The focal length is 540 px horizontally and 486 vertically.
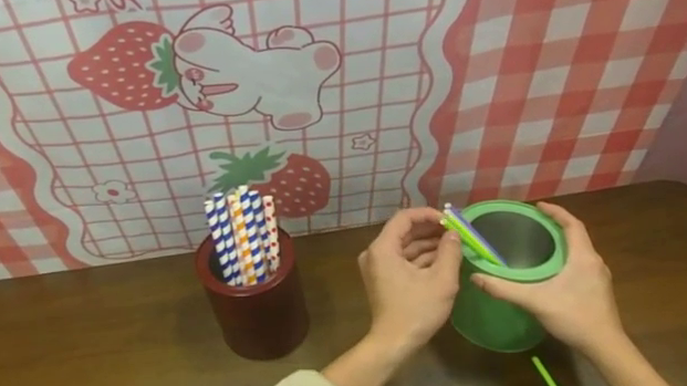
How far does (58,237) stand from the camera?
0.642 metres

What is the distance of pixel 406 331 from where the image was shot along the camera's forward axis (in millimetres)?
437

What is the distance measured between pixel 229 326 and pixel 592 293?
0.336 meters

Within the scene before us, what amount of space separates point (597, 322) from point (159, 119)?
1.418ft

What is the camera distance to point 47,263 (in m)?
0.682

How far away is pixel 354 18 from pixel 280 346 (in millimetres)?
385

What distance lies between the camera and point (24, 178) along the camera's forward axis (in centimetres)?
54.4

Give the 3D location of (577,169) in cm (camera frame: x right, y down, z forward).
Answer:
(28.7, -3.8, 74.0)

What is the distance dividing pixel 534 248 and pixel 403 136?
0.572ft

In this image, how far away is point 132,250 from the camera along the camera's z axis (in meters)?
0.693

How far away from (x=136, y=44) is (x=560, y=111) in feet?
1.552

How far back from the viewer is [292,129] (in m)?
0.565

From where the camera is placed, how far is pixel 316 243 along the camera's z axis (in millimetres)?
723

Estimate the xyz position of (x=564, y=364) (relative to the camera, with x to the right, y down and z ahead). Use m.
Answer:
(0.207, 0.179, 0.601)

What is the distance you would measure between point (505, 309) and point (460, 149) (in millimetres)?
195

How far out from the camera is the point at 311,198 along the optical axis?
2.229 ft

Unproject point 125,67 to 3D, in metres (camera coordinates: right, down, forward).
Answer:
(-0.202, -0.127, 0.463)

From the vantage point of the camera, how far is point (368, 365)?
0.424 meters
